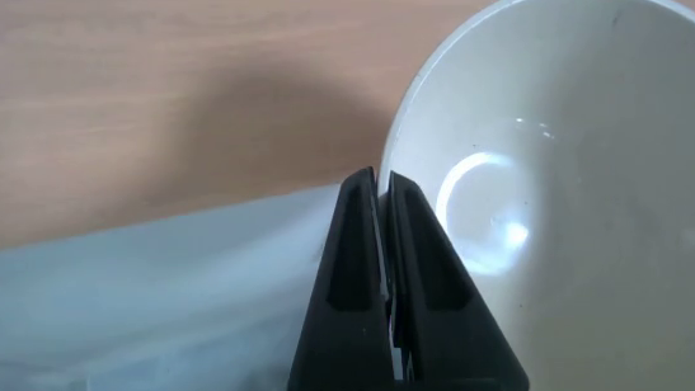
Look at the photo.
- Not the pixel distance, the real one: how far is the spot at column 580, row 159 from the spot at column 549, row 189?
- 1.7 centimetres
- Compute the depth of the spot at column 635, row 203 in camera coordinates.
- 16.7 centimetres
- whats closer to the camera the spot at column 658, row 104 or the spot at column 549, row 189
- the spot at column 658, row 104
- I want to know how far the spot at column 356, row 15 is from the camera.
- 26.7 centimetres
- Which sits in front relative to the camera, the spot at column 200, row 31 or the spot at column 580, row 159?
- the spot at column 580, row 159
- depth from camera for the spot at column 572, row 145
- 17.4 centimetres
